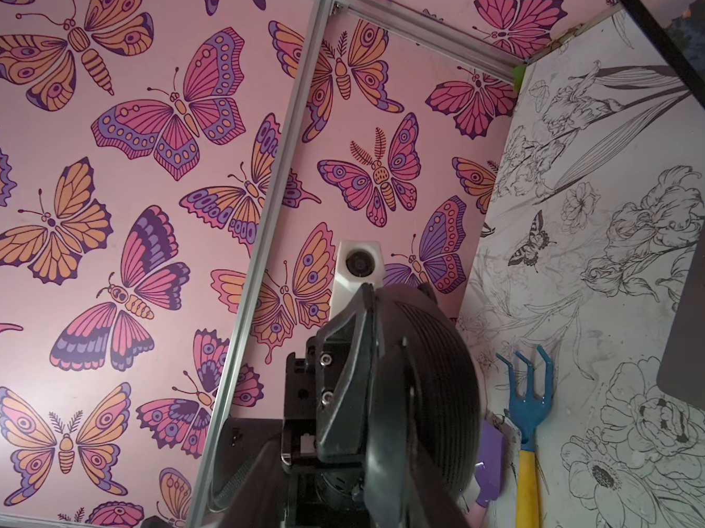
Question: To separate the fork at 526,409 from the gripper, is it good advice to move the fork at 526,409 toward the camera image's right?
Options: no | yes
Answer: yes

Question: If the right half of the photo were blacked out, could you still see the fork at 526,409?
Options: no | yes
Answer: no

